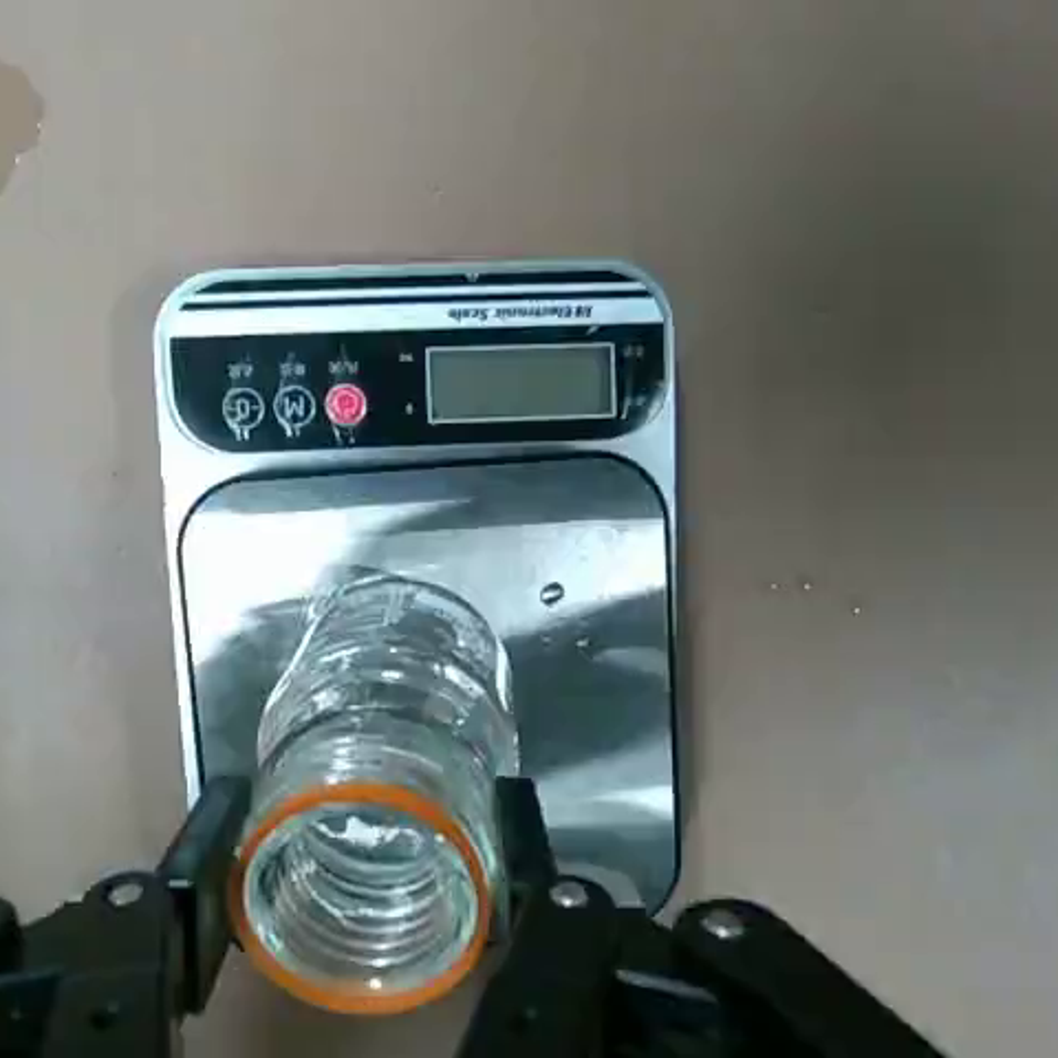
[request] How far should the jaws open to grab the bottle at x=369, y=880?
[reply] 4.0 cm
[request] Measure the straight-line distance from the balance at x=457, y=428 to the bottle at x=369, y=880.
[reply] 13.6 cm
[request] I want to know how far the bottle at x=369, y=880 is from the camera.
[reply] 14.1 cm
